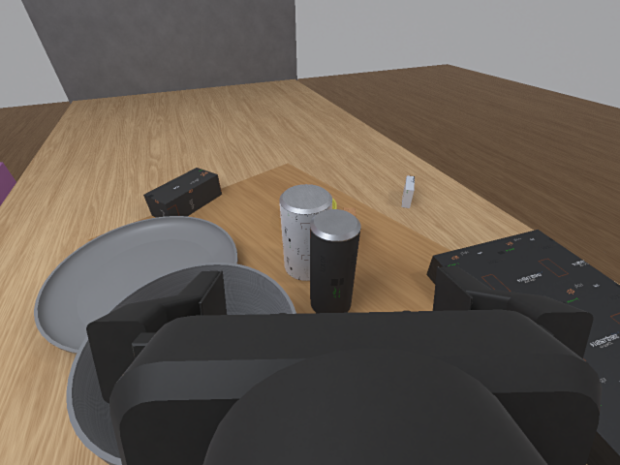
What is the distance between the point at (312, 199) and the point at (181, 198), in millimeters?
274
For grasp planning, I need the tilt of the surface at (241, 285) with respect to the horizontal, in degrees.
89
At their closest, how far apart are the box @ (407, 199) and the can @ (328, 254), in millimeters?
240
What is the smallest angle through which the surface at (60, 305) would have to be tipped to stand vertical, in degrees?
69
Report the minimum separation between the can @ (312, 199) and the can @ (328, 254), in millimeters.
16
